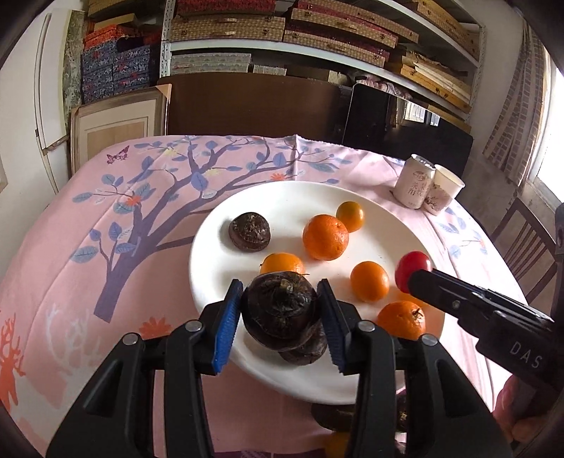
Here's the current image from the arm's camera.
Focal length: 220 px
direct distance the dark brown mangosteen @ (280,308)–the white oval plate @ (218,254) (metres):
0.115
direct distance the surface at (376,180)–the surface at (265,66) (metres):
0.846
direct distance the surface at (252,48)–the surface at (338,153) (metres):
0.794
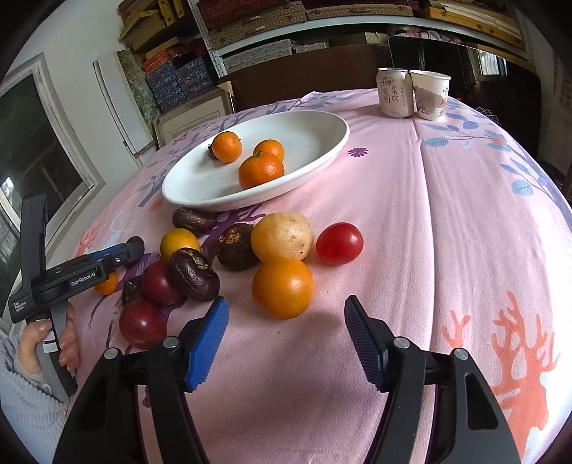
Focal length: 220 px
direct distance the can @ (393,92)–the paper cup @ (430,93) (metres):
0.065
direct distance the pale yellow fruit @ (282,237)–the red tomato @ (339,243) (metres):
0.036
direct distance the surface at (373,98)–the large orange @ (282,287) (metres):
0.482
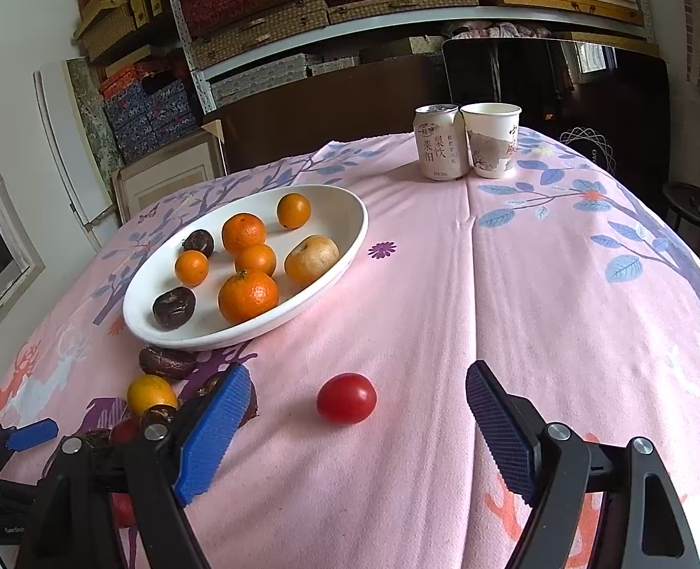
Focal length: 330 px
direct distance the counter @ (570,289)–the small red tomato @ (347,397) (metres):
0.166
direct distance the surface at (498,339)–the surface at (593,56) (metres):
1.214
direct distance the surface at (625,167)–the surface at (510,273) (metres):
1.201
